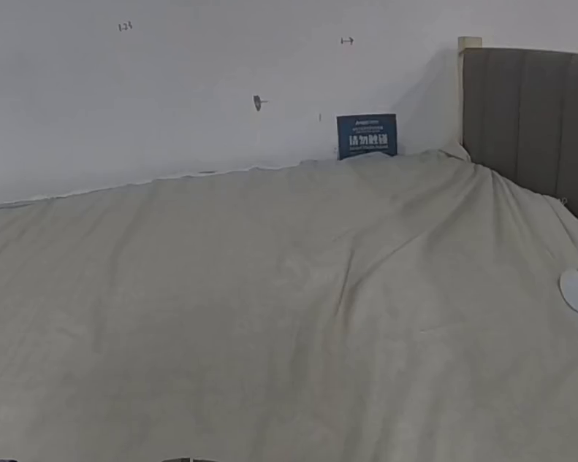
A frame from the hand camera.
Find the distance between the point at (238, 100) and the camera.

Roughly 116.1 cm

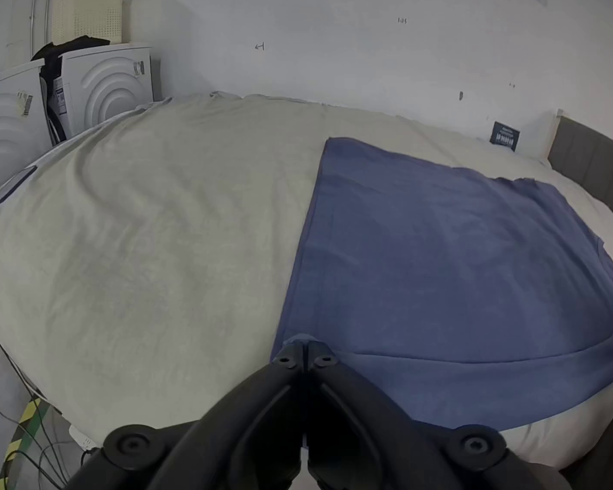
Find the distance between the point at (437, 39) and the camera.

Roughly 73.4 cm

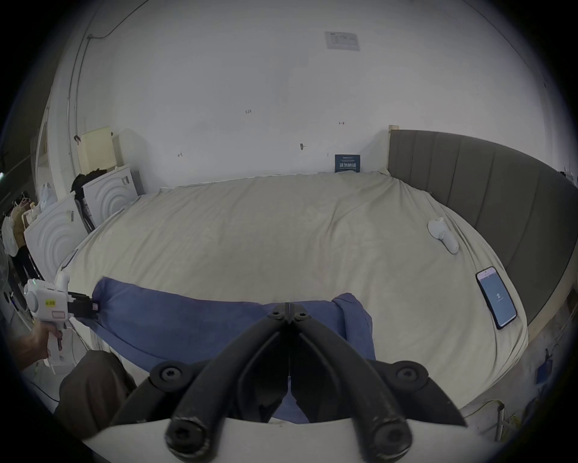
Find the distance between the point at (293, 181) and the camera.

Roughly 88.9 cm

